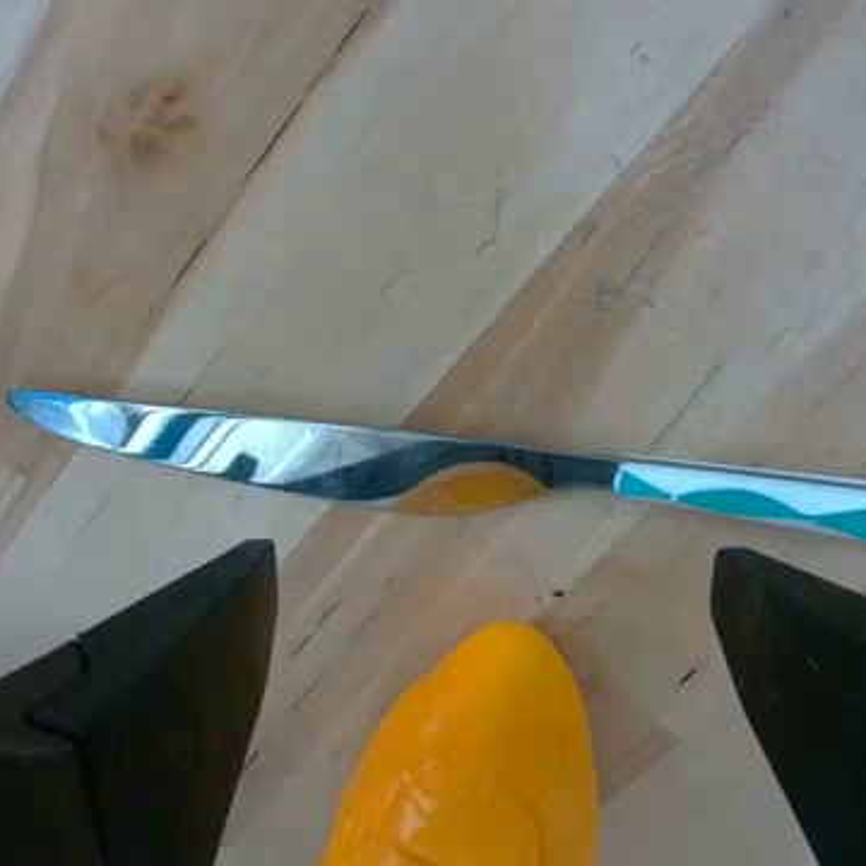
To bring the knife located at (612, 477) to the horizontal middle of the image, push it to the left.
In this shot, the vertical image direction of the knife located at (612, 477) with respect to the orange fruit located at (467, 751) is up.
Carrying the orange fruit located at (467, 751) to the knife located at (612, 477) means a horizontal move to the right in the frame.
